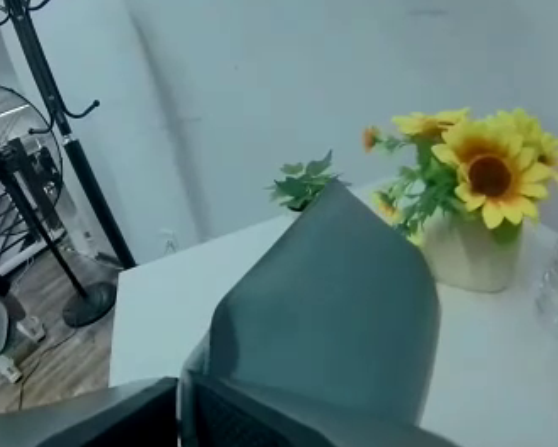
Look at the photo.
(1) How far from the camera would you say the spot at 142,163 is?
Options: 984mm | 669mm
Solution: 984mm
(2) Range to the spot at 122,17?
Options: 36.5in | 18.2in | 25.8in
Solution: 25.8in
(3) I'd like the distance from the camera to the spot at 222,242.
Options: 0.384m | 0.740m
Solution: 0.384m
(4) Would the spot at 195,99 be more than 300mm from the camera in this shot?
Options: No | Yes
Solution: Yes
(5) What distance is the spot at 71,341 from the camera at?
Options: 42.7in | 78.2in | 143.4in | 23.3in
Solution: 42.7in
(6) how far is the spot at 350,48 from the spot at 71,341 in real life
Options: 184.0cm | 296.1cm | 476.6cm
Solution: 184.0cm
